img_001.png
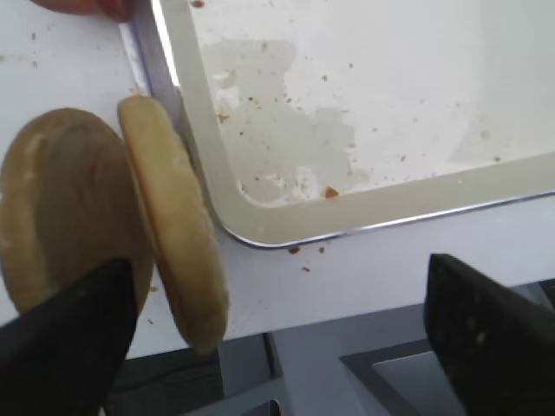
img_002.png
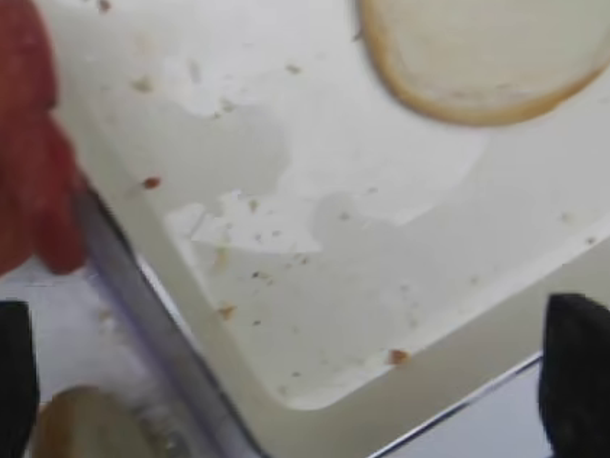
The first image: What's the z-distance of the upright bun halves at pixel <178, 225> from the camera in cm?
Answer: ~11.2 cm
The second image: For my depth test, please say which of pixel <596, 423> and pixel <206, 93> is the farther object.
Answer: pixel <206, 93>
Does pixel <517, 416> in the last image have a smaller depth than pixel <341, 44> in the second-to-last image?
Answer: no
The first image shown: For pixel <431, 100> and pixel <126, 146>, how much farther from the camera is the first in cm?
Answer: ~7.8 cm
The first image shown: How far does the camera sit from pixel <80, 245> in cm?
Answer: ~13.4 cm
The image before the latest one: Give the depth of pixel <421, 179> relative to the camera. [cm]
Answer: ~21.0 cm
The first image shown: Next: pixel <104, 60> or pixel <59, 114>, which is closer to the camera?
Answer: pixel <59, 114>
